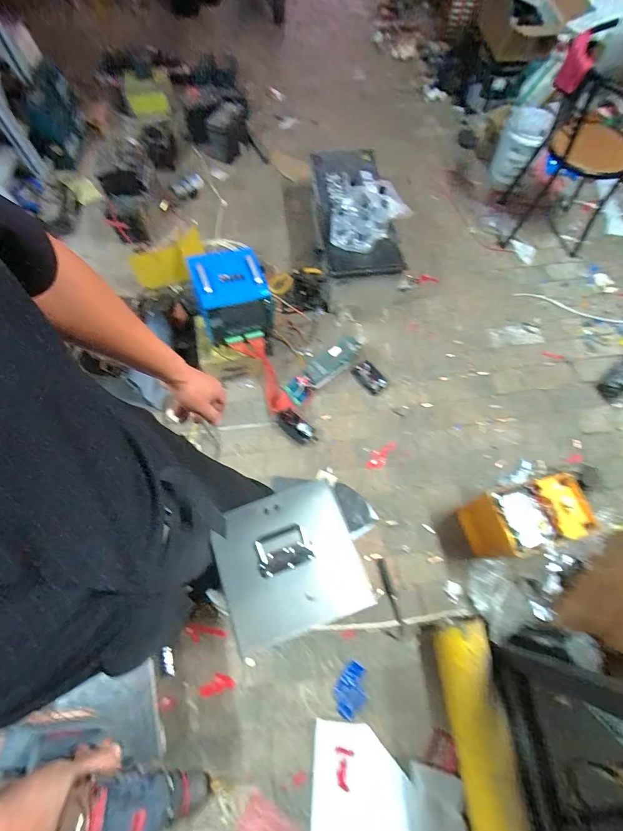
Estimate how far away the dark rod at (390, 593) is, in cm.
126.0
